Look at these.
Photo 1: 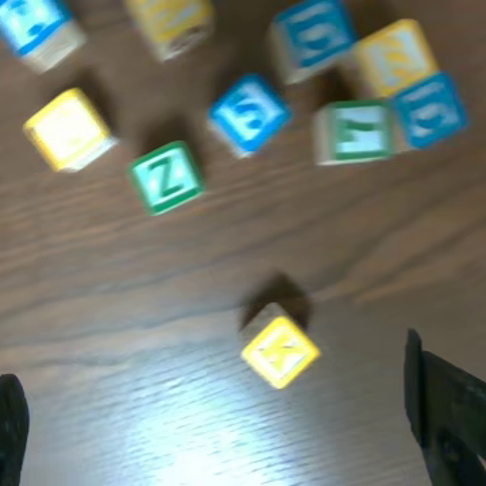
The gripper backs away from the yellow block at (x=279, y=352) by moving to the left.
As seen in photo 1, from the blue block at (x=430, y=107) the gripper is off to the left.
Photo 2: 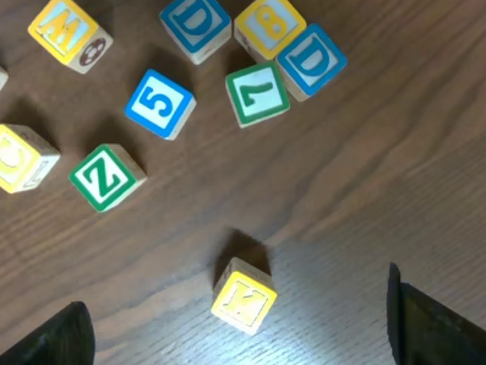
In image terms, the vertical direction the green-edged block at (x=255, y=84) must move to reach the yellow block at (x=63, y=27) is up.
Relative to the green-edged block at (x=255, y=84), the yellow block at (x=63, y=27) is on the left in the image.
